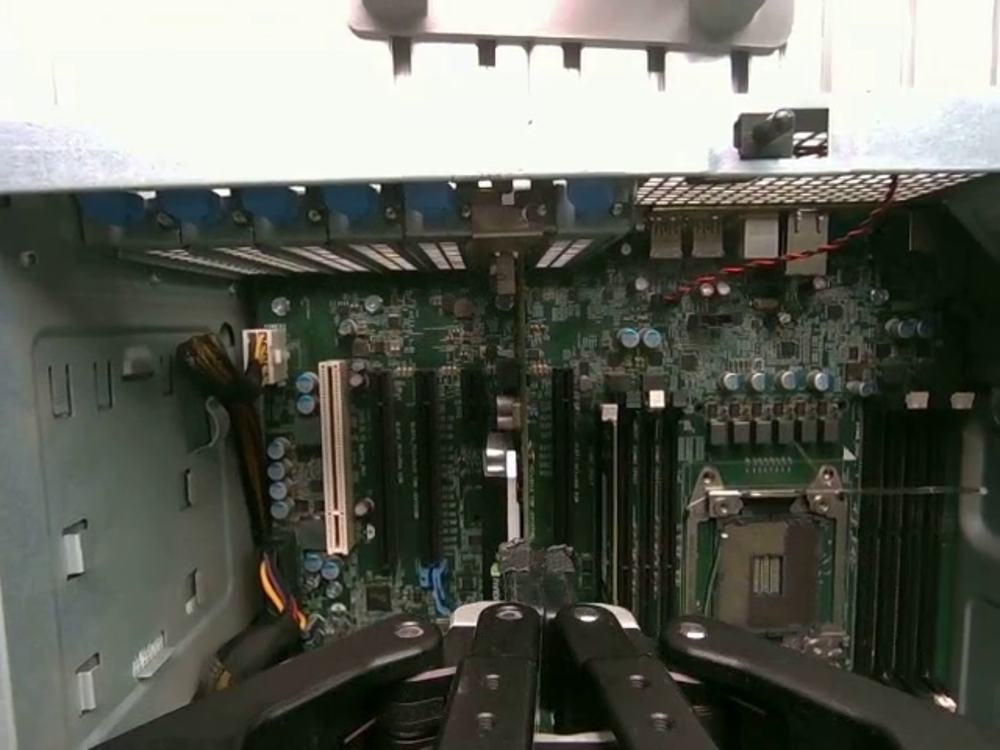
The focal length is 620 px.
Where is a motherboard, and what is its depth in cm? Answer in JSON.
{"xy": [692, 433], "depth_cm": 28.2}
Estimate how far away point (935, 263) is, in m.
0.277
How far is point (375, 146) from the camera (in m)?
0.125
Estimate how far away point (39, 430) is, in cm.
15.1
